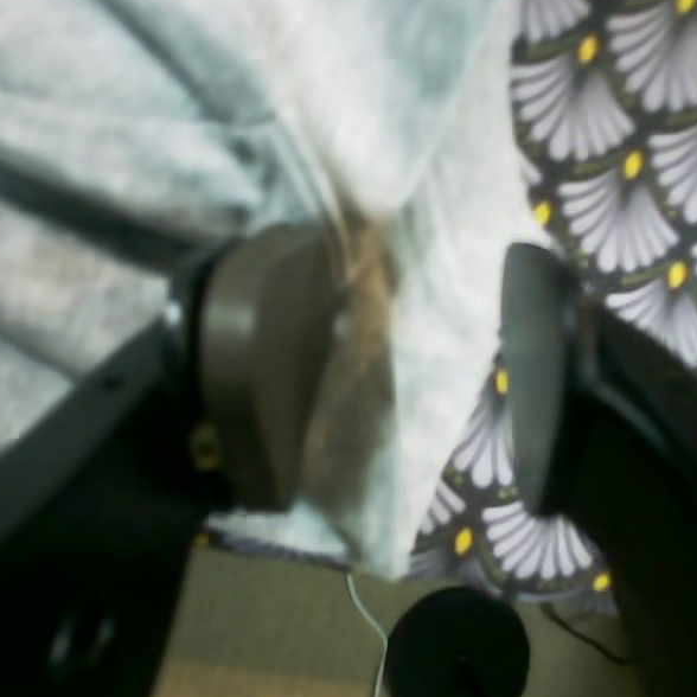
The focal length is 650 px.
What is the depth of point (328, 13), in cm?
12.0
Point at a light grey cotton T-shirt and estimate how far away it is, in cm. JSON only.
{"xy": [194, 75], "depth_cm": 11.8}
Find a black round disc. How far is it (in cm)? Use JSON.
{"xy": [459, 632], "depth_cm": 86.7}
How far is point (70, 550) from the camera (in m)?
0.065
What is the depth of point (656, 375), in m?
0.080
